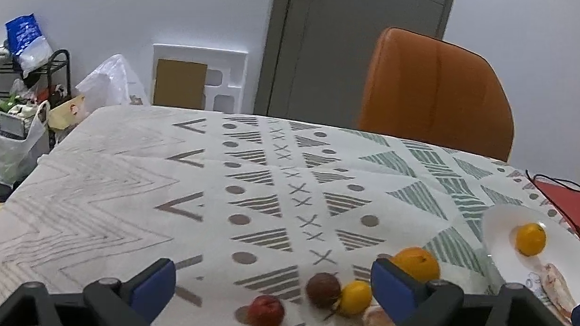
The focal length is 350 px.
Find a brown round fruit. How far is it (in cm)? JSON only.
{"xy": [324, 289], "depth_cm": 23.0}
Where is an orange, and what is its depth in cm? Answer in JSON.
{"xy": [530, 236], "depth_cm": 30.9}
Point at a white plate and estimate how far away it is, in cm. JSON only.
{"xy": [504, 226], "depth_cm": 33.1}
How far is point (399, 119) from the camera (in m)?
0.72
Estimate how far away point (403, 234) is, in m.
0.32
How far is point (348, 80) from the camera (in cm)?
167.0
